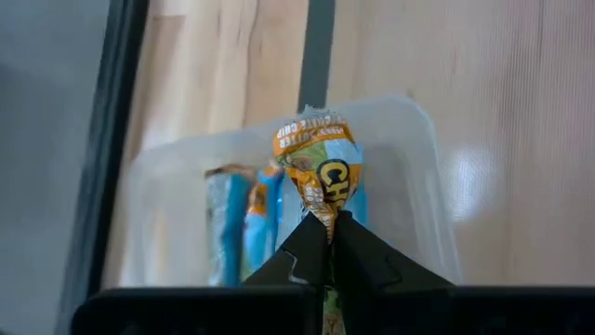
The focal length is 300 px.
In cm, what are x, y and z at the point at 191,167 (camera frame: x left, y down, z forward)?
(10.3, -0.2, 28.6)

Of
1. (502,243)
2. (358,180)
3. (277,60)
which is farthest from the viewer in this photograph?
(277,60)

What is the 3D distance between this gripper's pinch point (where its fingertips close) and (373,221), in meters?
0.134

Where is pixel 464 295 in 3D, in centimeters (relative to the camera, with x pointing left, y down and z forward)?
(-1.9, 1.4, 3.5)

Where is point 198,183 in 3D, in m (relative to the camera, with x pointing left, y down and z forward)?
(0.095, 0.013, 0.283)

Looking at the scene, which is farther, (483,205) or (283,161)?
(483,205)

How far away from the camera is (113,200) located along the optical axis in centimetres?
30.8

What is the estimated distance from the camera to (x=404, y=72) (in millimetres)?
237

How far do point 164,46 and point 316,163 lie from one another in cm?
28.4

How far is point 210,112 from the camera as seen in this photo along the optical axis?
11.25 inches

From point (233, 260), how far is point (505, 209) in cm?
20.2

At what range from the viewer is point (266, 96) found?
0.889 feet

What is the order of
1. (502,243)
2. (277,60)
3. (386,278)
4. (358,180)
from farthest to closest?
(277,60) > (502,243) > (358,180) > (386,278)

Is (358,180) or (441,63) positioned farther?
(441,63)

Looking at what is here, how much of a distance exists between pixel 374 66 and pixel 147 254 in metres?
0.272

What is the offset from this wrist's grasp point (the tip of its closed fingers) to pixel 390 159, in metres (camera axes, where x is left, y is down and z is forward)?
(-0.061, -0.027, 0.125)

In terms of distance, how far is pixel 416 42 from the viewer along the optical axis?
237 mm

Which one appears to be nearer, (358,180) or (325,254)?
(325,254)

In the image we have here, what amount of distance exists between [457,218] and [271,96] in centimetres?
18.0

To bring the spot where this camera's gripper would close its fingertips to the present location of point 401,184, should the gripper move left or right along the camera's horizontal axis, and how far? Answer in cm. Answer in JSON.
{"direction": "right", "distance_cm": 6.7}

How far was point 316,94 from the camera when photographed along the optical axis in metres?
0.257

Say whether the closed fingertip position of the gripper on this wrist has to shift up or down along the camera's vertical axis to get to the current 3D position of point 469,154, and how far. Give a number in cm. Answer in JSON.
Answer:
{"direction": "up", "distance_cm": 3.1}

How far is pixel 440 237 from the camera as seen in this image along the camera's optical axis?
8.63 inches

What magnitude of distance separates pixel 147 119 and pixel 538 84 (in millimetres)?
339

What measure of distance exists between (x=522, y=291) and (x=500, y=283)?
21.4cm

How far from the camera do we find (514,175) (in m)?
0.209

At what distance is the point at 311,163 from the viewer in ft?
0.328
